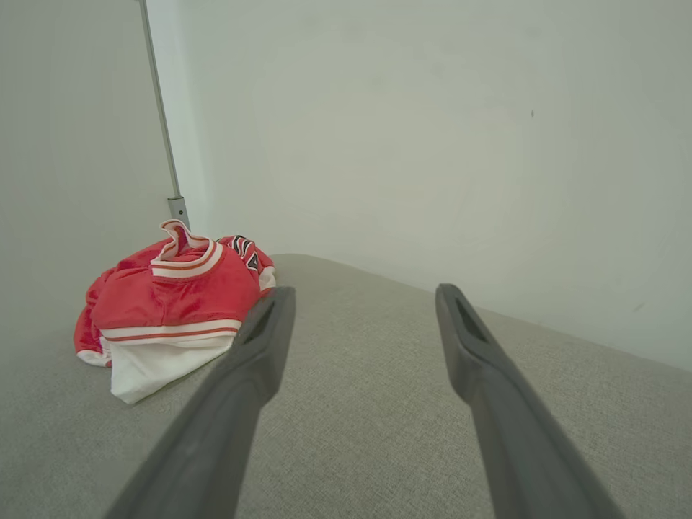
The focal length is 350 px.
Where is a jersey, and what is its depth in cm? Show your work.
Location: (168, 296)
Opposite edges: (106, 366), (244, 237)
Apparent size = √((244 − 106)² + (366 − 237)²) = 189 px
Physical size ≈ 20.4 cm
Distance = focal length × physical size / apparent size = 350 × 20.4 / 189 = 37.8 cm
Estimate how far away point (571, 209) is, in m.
0.51
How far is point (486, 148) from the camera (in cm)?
55.3
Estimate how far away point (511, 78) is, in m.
0.50
